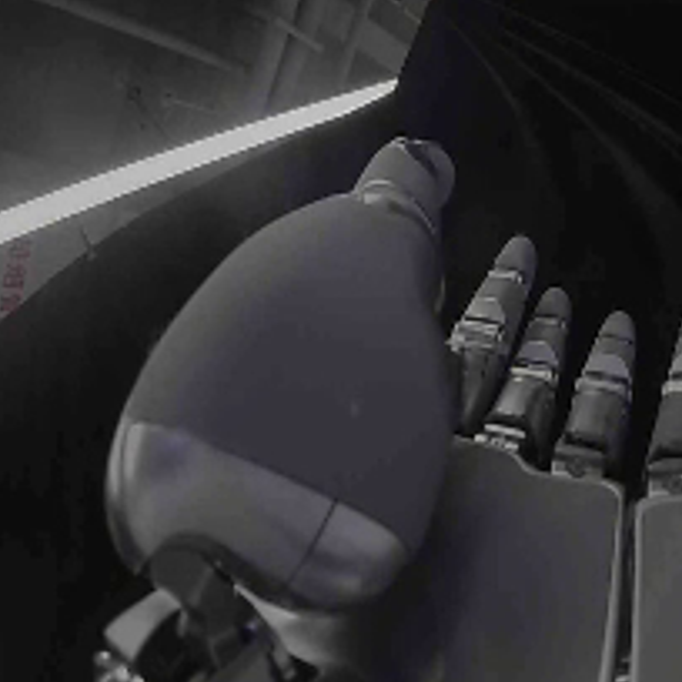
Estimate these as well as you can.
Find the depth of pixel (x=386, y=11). I'd estimate 227.5cm.
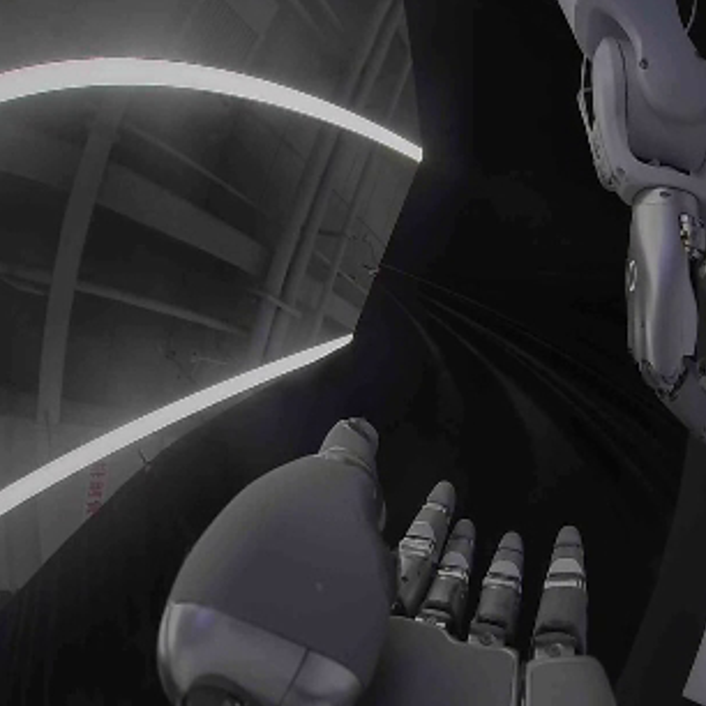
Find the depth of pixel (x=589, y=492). I'd estimate 66.7cm.
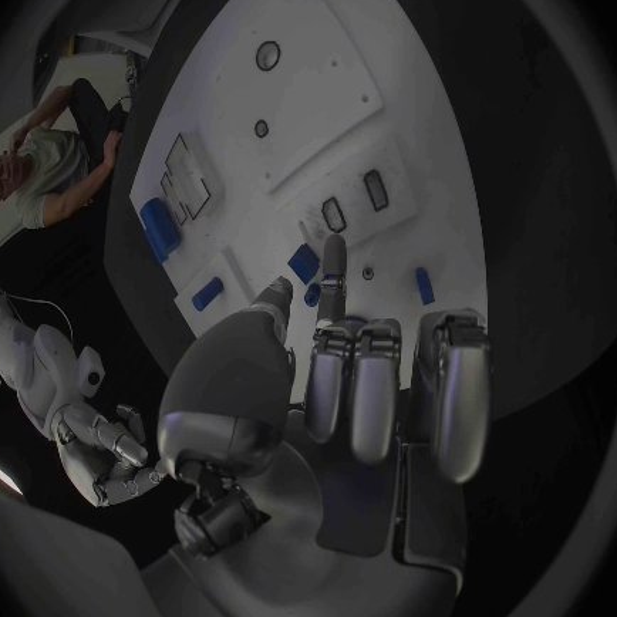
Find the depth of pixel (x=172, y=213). I'd estimate 19.5cm.
